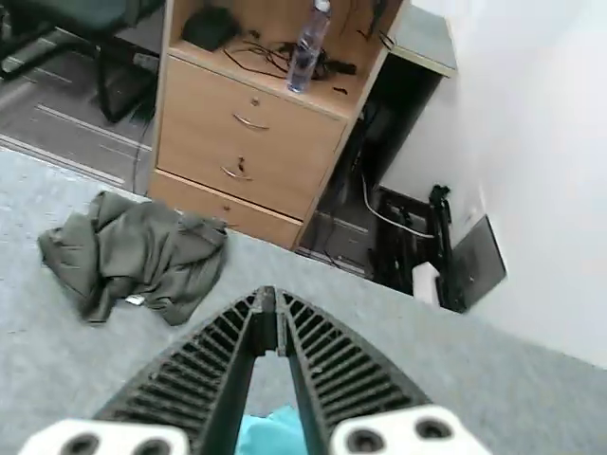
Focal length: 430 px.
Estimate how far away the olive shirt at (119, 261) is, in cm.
48.0
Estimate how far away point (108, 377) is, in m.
0.421
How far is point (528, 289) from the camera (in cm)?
93.0
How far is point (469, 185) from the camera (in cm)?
127.3
